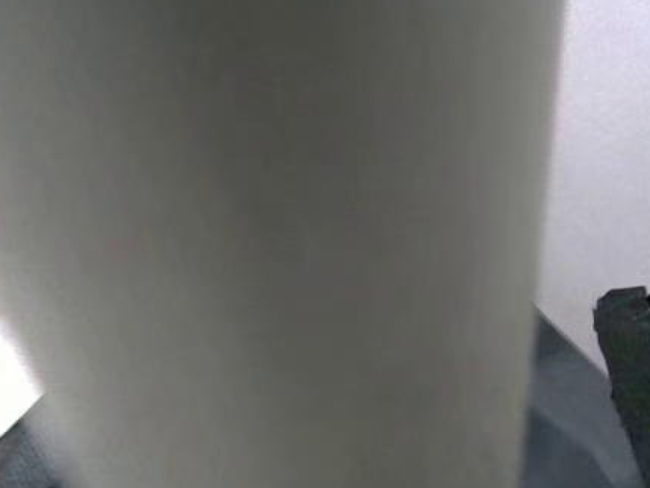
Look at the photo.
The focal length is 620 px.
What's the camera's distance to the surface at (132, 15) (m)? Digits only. 0.047
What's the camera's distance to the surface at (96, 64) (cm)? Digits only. 4.7
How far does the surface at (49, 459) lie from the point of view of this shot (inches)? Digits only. 2.8
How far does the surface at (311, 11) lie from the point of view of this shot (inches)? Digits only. 1.8
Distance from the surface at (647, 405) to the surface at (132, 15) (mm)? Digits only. 77
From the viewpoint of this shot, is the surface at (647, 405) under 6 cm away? No
